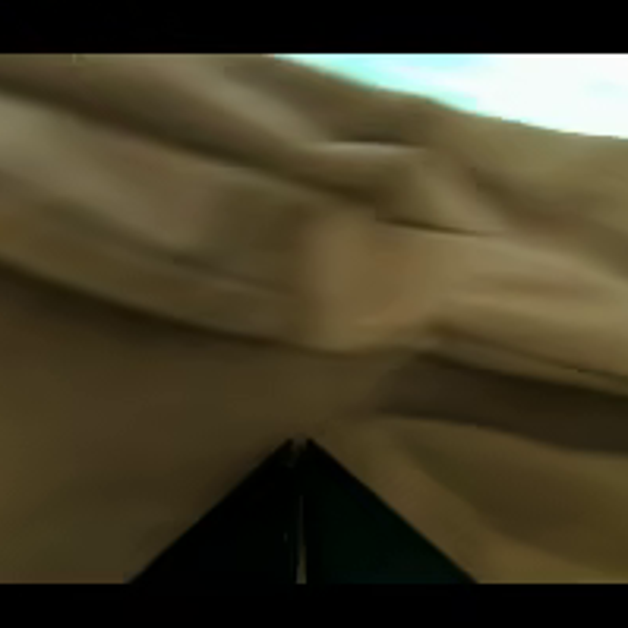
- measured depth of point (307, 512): 139 millimeters
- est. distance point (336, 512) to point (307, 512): 18 millimeters
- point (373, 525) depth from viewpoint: 118 millimeters
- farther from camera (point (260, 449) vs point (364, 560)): Point (260, 449)
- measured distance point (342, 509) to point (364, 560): 17 millimeters
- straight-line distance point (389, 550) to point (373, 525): 9 millimeters
